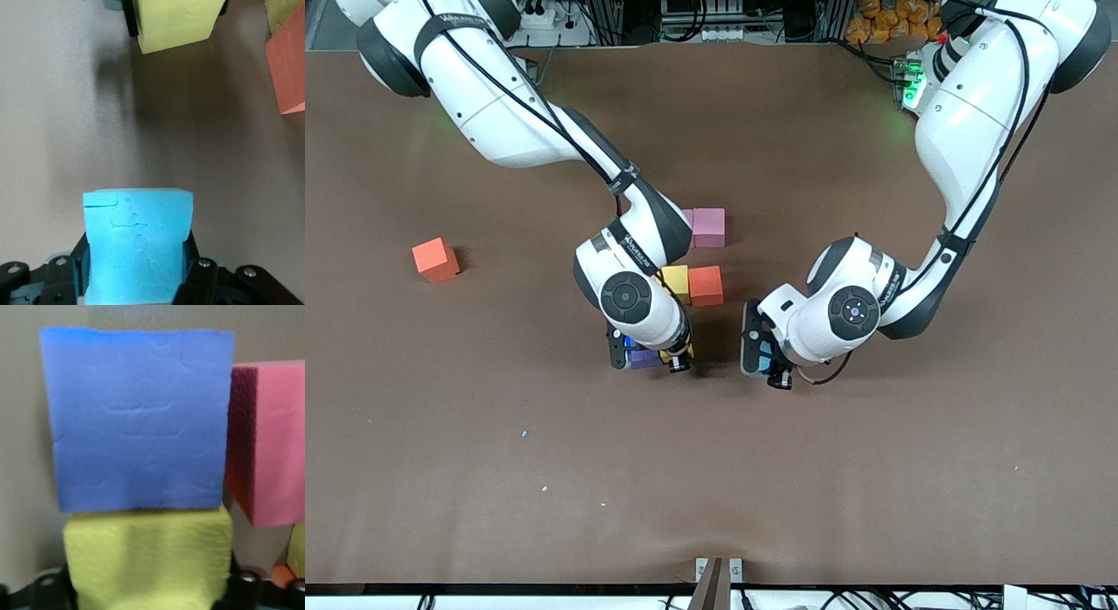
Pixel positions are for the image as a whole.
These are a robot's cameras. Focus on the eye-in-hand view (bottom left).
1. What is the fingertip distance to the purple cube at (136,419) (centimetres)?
That's about 9.8 centimetres.
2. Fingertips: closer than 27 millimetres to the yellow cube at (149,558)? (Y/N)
N
